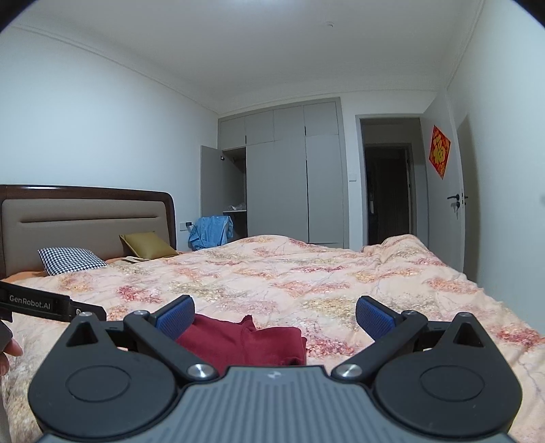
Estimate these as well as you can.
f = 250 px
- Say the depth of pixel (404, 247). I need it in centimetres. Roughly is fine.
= 115
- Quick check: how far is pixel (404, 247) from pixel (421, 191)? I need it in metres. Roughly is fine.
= 3.04
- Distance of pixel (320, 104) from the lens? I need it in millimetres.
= 2855
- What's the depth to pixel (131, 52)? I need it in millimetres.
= 1760
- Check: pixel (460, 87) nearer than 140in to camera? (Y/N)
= Y
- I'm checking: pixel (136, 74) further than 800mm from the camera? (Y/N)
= Y
